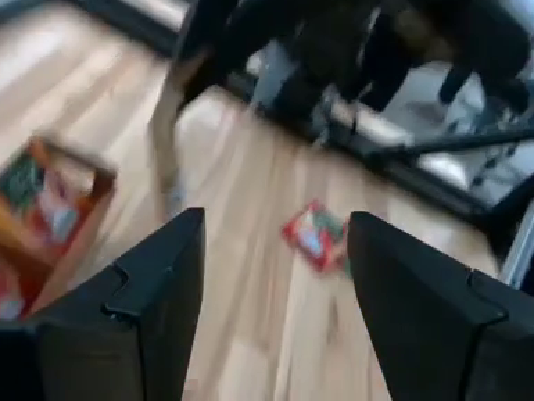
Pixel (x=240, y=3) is 27 cm above the table.
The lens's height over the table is 33 cm.
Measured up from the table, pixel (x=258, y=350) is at 0 cm.
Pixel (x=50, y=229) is 5 cm above the table.
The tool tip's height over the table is 25 cm.
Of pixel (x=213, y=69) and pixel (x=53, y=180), pixel (x=213, y=69) is higher.
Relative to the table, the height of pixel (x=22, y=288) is 4 cm.
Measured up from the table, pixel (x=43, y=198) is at 6 cm.
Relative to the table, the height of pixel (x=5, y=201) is 6 cm.
